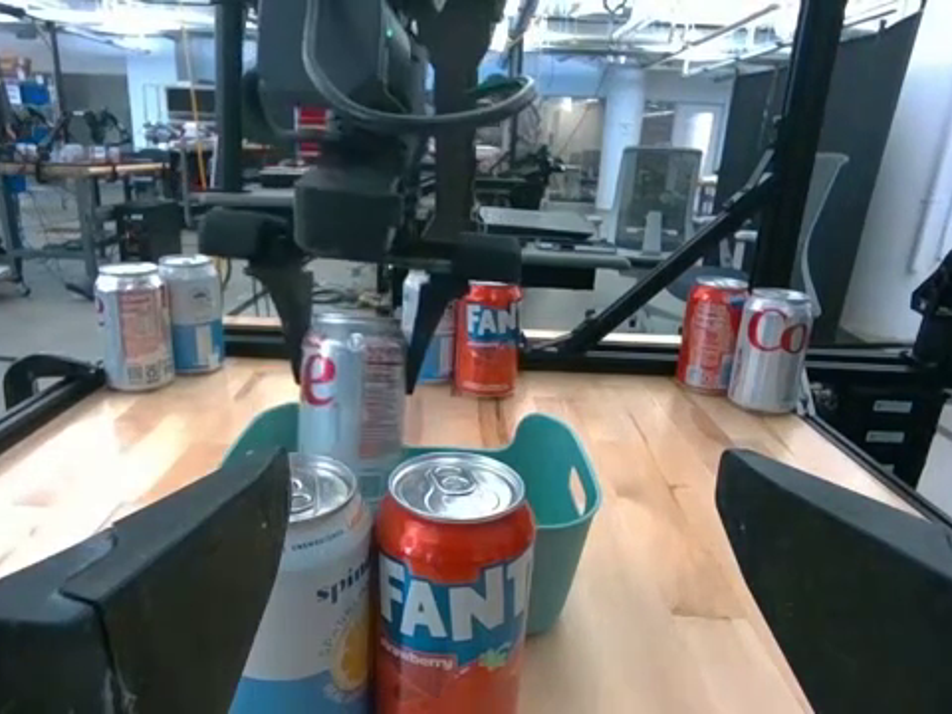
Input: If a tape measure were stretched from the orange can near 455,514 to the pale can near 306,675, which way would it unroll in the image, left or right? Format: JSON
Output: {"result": "left"}
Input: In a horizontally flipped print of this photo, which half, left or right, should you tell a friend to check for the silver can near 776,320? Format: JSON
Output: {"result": "left"}
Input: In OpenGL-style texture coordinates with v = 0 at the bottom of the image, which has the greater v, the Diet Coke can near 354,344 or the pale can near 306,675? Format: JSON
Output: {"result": "the Diet Coke can"}
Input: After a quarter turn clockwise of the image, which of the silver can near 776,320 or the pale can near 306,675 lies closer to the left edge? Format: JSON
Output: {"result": "the pale can"}
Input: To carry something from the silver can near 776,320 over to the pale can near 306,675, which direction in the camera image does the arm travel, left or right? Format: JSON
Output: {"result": "left"}
